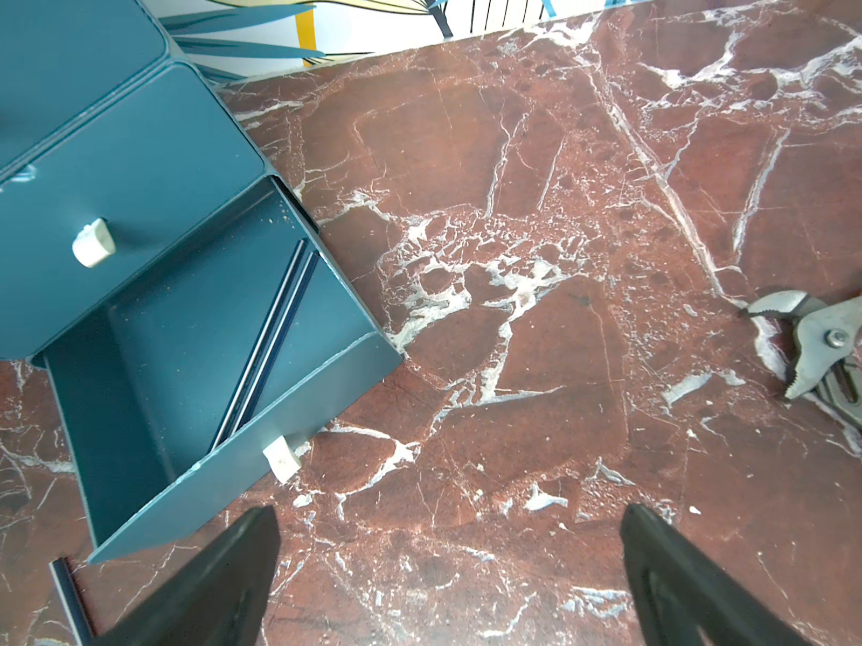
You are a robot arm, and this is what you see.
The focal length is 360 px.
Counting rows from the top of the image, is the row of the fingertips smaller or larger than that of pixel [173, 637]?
smaller

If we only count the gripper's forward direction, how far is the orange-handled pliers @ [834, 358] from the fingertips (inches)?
4.7 inches

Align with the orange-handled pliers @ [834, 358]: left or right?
right

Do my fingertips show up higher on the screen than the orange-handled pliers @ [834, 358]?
no

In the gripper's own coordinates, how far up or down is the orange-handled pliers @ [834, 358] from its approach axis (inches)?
1.1 inches down

